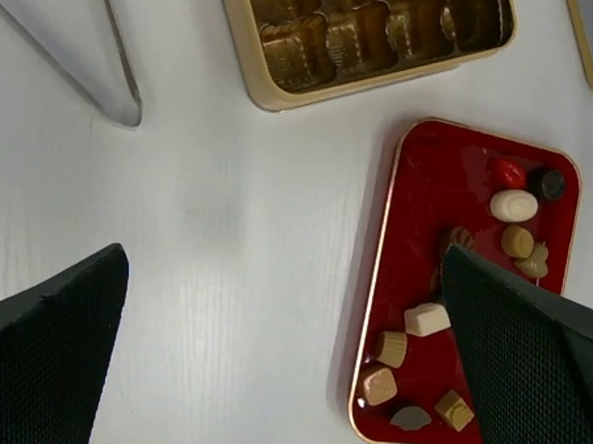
Splitting the image down the middle, would the right piece hold more or less of the tan heart located at <533, 266> than the left piece?
more
Would the tan heart located at <533, 266> sit on the left once the photo is rotated through 180 degrees?
yes
If this photo were printed and then turned round through a full circle, which side would the red tray located at <442, 189> be on, left or right?
right
